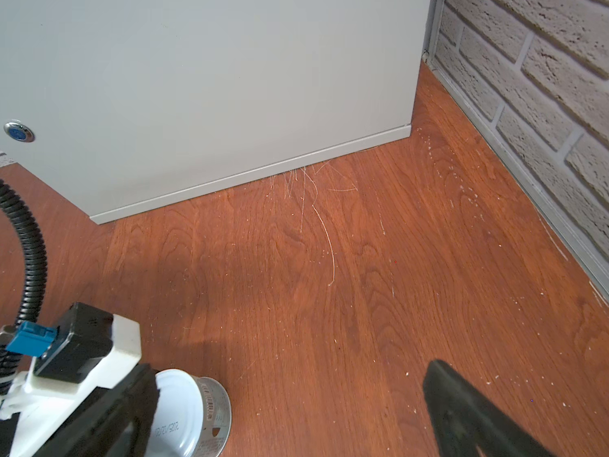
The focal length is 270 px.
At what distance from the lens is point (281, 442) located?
0.263m

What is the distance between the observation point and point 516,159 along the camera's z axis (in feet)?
1.369

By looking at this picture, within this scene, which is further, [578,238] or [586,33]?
[578,238]

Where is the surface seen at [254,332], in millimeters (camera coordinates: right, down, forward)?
(-60, 112, 318)

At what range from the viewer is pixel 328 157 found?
426 mm

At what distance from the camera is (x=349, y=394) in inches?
10.77

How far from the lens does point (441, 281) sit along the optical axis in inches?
12.27

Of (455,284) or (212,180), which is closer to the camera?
(455,284)

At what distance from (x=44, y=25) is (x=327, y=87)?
0.945 ft

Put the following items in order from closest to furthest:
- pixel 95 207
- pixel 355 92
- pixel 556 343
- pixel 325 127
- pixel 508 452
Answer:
pixel 508 452, pixel 556 343, pixel 355 92, pixel 325 127, pixel 95 207

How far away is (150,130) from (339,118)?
0.249 metres

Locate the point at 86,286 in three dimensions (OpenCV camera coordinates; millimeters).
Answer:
(-325, 80, 392)

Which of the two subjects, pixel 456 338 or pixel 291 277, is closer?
pixel 456 338

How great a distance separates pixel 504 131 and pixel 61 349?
55.4 centimetres

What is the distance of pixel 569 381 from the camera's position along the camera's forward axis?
0.830ft

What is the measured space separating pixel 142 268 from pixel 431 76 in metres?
0.559

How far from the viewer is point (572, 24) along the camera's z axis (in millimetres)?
295

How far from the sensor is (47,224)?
0.477m

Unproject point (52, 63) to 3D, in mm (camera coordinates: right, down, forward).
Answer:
(-256, -157, 258)

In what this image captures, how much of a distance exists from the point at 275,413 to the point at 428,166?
34.3 centimetres

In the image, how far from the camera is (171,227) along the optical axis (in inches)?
16.53

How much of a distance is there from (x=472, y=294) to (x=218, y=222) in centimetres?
33.4

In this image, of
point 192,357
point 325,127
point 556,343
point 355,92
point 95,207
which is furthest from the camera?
point 95,207
